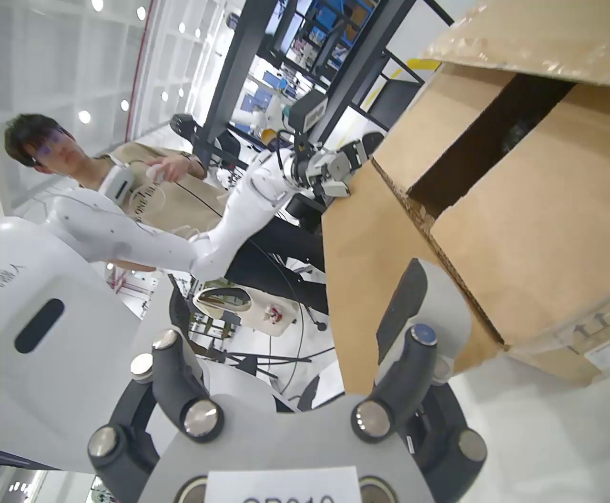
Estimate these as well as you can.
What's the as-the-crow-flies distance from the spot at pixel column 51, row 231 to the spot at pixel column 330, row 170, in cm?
~47.6 cm
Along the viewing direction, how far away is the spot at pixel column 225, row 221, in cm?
~58.3 cm
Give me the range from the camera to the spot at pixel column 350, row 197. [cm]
~33.7 cm
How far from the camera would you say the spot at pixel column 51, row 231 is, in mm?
~366 mm
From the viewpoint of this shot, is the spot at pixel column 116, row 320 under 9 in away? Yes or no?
no
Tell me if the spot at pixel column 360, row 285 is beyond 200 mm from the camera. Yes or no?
yes
